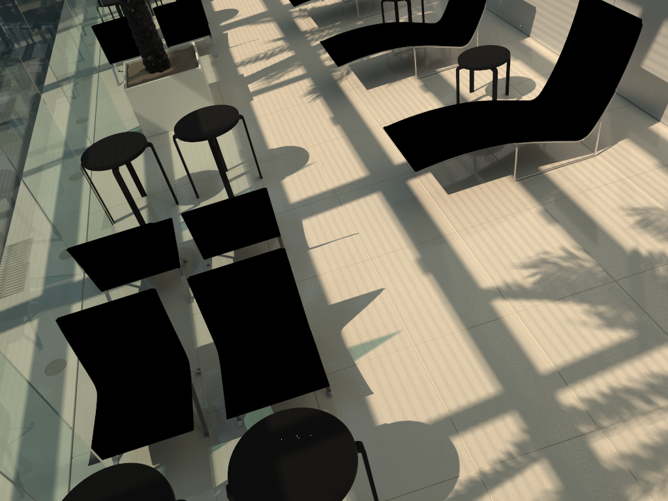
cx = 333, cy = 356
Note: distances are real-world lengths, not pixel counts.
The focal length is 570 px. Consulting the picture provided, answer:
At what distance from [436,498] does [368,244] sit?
2596 mm

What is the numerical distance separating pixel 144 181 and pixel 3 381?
4566mm

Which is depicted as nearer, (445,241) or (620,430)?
(620,430)

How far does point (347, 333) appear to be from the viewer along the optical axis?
4522 mm

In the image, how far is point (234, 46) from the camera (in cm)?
918

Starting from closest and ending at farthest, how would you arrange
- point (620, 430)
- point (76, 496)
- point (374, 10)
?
point (76, 496), point (620, 430), point (374, 10)

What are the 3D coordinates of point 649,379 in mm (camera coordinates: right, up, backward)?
(2079, -156, -3748)

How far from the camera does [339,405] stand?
407 centimetres

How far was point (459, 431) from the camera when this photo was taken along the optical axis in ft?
12.3

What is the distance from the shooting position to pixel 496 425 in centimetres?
373

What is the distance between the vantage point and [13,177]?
4.76 meters

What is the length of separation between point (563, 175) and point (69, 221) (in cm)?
466

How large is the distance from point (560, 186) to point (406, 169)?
153cm

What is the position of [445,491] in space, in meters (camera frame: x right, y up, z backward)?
(0.69, -0.83, -3.49)

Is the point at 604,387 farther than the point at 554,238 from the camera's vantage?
No

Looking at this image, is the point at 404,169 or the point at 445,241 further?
the point at 404,169

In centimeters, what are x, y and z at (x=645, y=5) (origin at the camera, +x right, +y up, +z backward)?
(307, 346, -561)

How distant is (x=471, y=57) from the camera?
20.4 ft

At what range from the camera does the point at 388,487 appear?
11.7 feet

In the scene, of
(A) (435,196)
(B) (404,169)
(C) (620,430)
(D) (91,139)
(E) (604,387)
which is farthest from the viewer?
(D) (91,139)

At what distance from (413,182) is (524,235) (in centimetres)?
138

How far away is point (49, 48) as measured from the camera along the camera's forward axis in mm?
6725

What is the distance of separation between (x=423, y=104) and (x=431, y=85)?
48 centimetres
